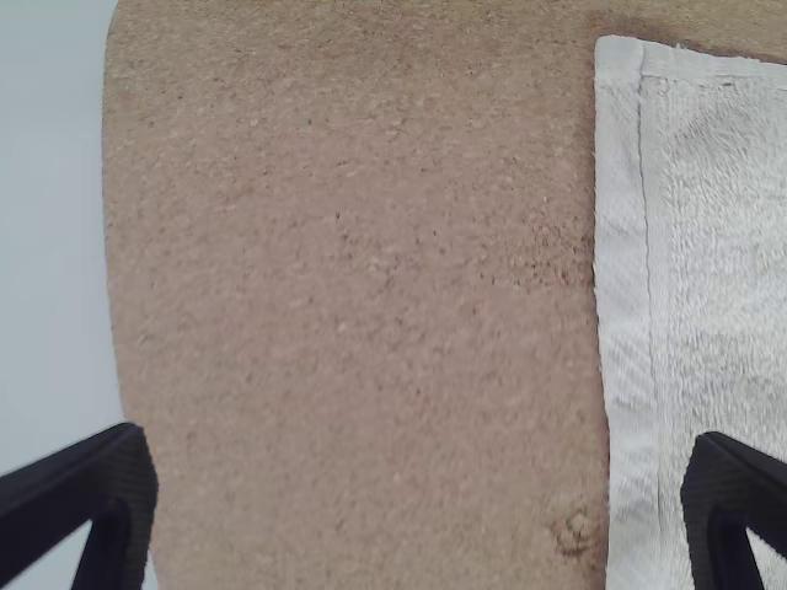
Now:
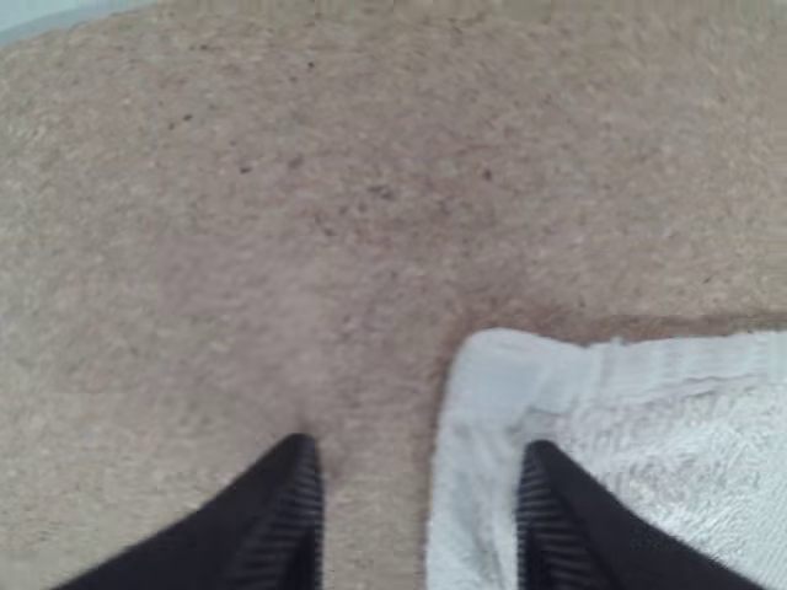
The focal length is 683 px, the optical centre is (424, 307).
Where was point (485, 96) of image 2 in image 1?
out of view
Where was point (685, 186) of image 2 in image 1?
out of view
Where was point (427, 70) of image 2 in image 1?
out of view
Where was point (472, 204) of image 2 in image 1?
out of view
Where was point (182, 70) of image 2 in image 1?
out of view
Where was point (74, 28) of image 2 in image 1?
out of view
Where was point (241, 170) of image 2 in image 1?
out of view
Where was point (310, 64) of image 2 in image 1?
out of view
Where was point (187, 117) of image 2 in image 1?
out of view
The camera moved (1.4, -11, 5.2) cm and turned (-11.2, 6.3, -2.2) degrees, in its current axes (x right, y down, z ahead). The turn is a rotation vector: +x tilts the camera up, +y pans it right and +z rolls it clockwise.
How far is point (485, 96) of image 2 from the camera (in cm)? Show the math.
In image 1: out of view, so can't triangulate
Depth by eye ≈ 9.2 cm
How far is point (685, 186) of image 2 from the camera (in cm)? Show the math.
In image 1: out of view, so can't triangulate
Depth by eye ≈ 9.8 cm
